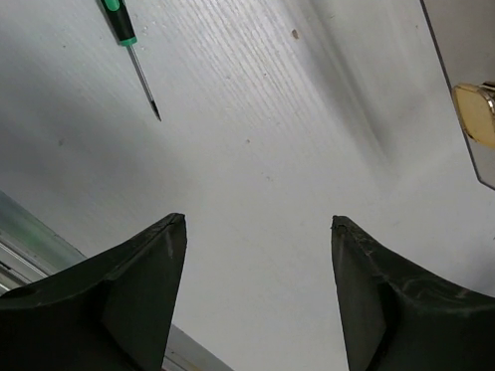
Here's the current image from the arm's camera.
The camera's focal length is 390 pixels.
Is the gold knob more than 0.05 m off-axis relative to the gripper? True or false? true
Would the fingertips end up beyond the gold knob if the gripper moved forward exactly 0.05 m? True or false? false
